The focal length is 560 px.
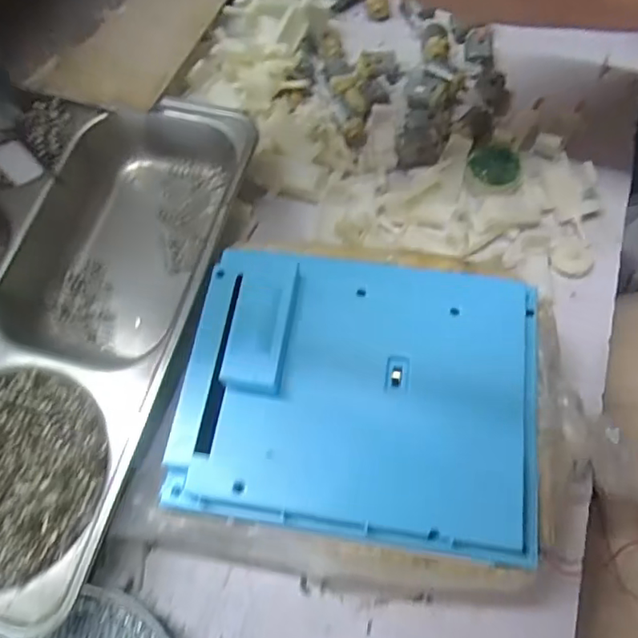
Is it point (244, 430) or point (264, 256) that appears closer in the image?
point (244, 430)

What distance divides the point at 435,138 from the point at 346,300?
154mm

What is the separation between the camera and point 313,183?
1.143 ft

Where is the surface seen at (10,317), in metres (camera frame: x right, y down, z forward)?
(-0.166, -0.001, 0.300)

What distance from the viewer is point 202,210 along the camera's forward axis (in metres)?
0.344

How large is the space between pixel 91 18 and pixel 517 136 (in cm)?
28.9

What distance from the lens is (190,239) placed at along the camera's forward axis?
1.109 feet

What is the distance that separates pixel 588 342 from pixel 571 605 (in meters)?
0.139

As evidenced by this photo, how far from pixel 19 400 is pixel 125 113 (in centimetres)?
17.7

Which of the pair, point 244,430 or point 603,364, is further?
point 603,364

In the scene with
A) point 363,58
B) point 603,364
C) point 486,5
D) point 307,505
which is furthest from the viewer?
point 363,58

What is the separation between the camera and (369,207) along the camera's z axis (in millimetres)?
348

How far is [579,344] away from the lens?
319 mm

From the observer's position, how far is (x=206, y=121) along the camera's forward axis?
1.092ft

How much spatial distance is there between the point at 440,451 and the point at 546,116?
25.8 cm

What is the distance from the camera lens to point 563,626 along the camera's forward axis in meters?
0.254

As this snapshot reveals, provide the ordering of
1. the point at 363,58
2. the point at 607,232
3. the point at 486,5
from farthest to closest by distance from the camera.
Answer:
1. the point at 363,58
2. the point at 607,232
3. the point at 486,5

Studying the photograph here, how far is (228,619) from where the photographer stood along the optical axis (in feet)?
0.868

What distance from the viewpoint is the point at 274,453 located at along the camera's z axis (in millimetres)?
237

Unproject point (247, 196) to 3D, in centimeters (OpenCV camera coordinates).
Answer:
(-4.5, -7.6, 34.8)

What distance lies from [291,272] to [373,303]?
1.68 inches

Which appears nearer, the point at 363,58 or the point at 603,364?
the point at 603,364

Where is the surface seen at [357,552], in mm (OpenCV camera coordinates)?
(16, 100, 239)
